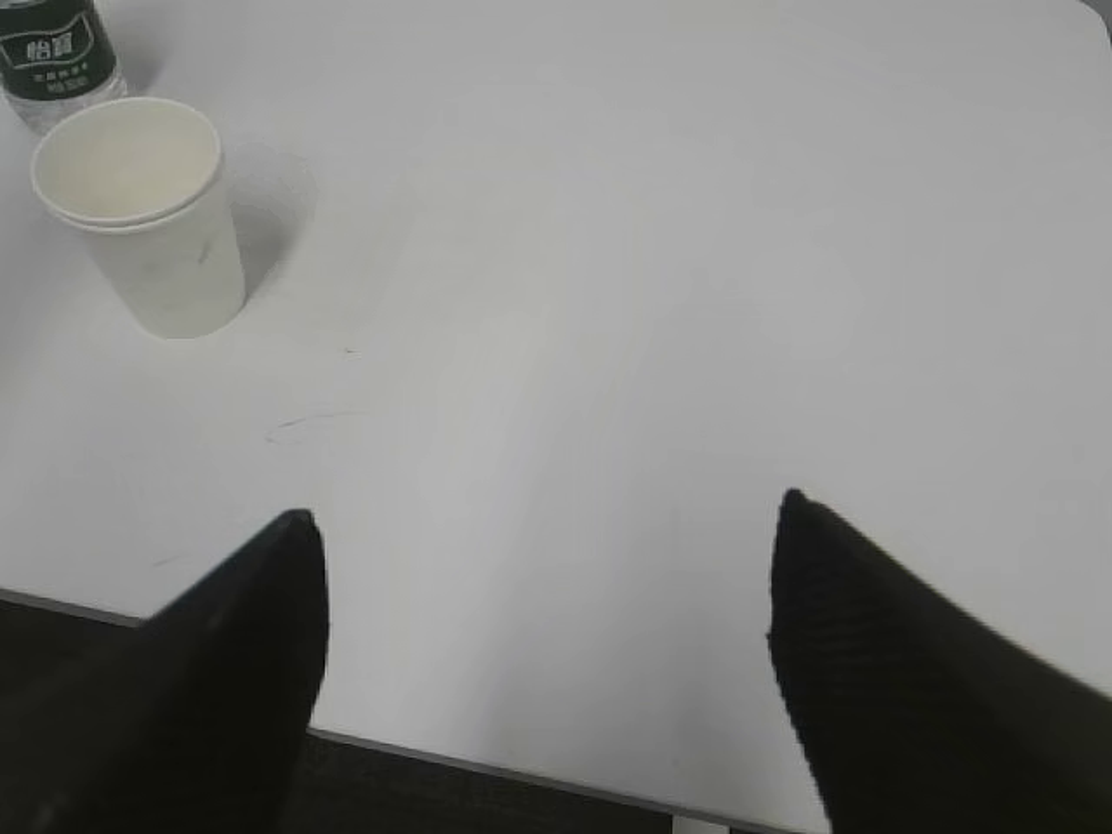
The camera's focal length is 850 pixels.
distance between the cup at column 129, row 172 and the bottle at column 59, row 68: 11 cm.
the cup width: 7 cm.
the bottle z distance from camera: 44 cm.
